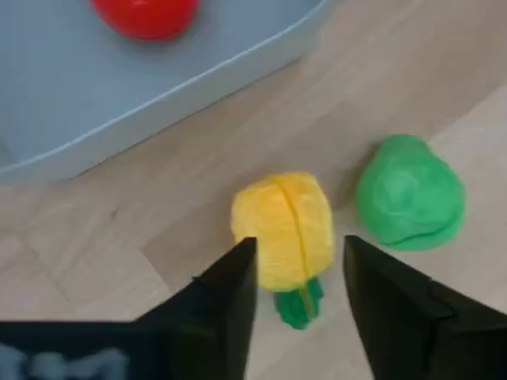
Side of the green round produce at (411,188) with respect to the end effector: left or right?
Right.
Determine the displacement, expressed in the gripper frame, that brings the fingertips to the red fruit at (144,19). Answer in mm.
69 millimetres to the left / 76 millimetres up / 86 millimetres forward.
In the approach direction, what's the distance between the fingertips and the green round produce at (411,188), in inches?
Approx. 2.3 inches.
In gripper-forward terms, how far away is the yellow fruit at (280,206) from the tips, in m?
Approx. 0.056 metres.
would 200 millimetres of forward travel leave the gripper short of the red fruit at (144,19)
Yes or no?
No.
